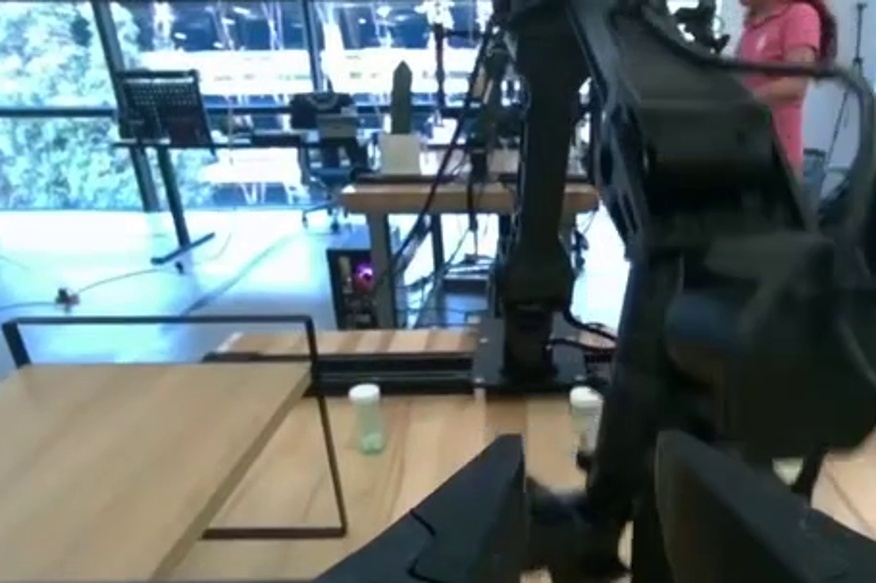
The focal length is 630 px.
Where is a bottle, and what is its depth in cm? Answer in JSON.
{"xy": [364, 393], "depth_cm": 57.0}
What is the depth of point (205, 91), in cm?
356.2
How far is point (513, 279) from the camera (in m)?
0.621
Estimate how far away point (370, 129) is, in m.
3.586
